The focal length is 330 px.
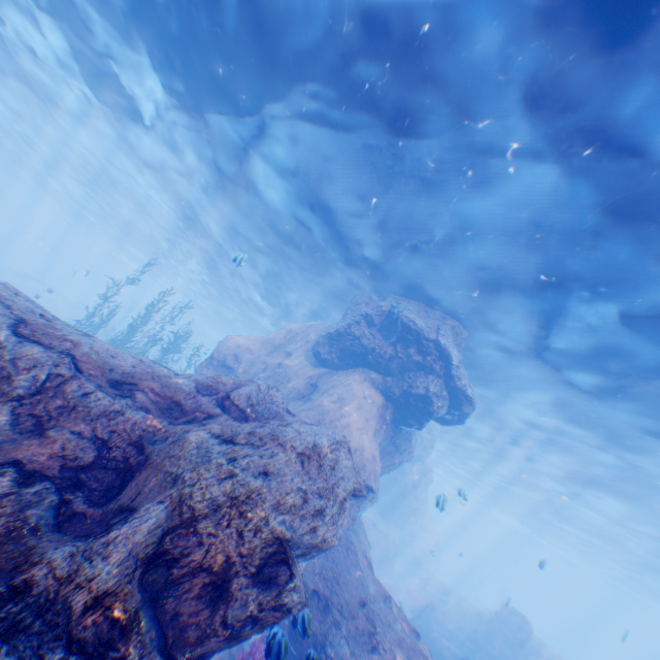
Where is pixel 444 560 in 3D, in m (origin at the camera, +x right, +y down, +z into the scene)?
(19.15, 38.39, 54.97)

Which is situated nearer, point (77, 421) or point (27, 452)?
point (27, 452)

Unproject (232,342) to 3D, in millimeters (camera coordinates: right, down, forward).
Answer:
(-4785, 633, 16203)

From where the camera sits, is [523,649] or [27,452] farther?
[523,649]

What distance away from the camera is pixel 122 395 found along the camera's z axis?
5.07 m

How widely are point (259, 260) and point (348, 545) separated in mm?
16969

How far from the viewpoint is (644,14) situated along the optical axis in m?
5.02

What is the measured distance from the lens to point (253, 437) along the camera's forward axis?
195 inches

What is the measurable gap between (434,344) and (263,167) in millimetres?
9830

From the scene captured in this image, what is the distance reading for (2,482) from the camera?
120 inches

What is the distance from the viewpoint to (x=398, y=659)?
7.01 meters

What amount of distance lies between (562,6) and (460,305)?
929 cm

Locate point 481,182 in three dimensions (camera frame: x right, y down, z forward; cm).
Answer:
(396, -388, 866)

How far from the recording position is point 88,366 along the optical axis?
509 cm

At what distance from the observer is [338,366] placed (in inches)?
575

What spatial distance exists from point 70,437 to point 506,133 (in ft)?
31.7

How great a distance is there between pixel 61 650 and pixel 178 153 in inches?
722

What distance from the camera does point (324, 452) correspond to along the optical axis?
5.52 meters

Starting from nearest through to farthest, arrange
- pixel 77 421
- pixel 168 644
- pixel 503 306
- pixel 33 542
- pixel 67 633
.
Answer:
pixel 67 633 → pixel 33 542 → pixel 168 644 → pixel 77 421 → pixel 503 306

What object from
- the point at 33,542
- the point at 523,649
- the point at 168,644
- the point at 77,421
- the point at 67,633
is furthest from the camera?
the point at 523,649

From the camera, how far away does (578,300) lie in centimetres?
1003

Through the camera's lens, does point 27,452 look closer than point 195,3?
Yes

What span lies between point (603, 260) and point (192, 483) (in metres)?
10.5
